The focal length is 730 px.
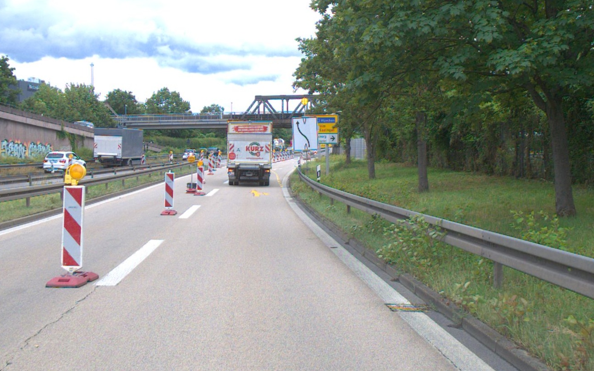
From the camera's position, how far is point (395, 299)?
897cm

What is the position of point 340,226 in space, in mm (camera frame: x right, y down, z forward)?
(1043, 951, 17656)

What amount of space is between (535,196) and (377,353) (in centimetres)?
1568

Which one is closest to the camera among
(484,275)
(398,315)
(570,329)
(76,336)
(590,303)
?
(570,329)

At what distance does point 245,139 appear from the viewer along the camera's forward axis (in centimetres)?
4053

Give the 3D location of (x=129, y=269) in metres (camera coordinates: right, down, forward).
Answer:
(-2.56, 1.23, 11.15)

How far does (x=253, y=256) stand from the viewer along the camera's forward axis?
13.1 m

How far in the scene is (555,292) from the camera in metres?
8.16

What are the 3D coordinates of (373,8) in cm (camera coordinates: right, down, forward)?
(141, -311, 1347)

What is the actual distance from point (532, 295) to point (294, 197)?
2597 cm

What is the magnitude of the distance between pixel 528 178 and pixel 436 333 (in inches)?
938

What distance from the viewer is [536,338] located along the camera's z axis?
6.05 metres

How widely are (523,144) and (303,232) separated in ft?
51.0

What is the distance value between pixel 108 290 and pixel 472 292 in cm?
447

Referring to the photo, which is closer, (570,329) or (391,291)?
(570,329)

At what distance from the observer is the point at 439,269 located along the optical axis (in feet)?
31.7

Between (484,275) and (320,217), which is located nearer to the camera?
(484,275)

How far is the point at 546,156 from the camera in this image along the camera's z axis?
27.7 meters

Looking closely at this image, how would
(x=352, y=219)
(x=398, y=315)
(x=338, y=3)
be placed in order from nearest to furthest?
1. (x=398, y=315)
2. (x=338, y=3)
3. (x=352, y=219)

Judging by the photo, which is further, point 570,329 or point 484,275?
point 484,275

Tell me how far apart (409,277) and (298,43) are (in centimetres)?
4670

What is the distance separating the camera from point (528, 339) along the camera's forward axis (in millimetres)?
6254

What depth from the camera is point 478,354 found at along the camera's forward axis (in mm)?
6389
